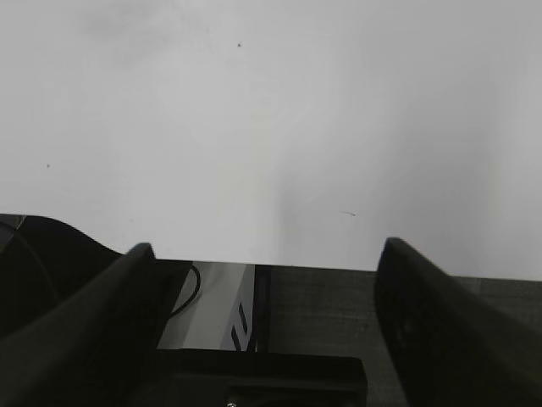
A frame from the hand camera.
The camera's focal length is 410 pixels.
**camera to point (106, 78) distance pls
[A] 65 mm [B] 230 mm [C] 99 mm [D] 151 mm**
B

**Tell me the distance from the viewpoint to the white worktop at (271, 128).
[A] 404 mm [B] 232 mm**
B

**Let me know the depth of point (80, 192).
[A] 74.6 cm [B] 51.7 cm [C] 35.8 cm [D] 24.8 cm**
D

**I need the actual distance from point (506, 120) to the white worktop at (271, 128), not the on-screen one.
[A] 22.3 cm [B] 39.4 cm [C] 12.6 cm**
C

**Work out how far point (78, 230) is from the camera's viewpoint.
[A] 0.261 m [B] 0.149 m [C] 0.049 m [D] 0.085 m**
A

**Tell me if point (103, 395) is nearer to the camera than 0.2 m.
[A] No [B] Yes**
B

